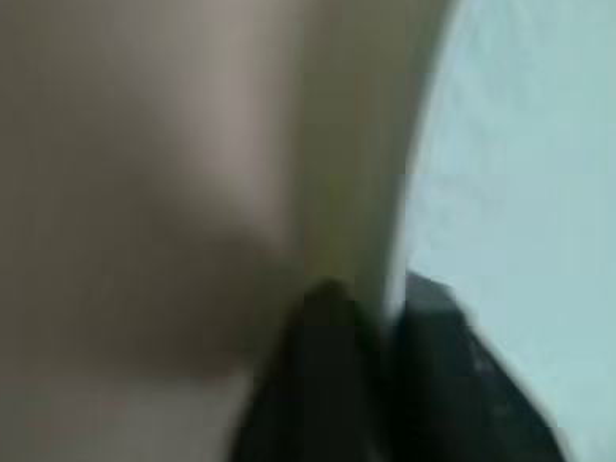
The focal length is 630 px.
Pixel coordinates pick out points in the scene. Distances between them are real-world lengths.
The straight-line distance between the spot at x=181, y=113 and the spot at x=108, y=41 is 1.2 cm.
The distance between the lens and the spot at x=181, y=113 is 8.2 cm.
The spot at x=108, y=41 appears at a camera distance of 7.6 cm.
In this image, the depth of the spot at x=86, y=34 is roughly 7.4 cm.
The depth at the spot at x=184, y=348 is 8.4 cm.
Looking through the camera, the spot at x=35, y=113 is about 7.1 cm away.
